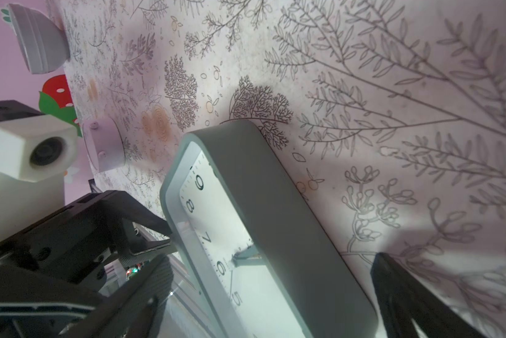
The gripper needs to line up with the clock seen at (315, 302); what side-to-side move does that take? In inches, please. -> 0.8 to the right
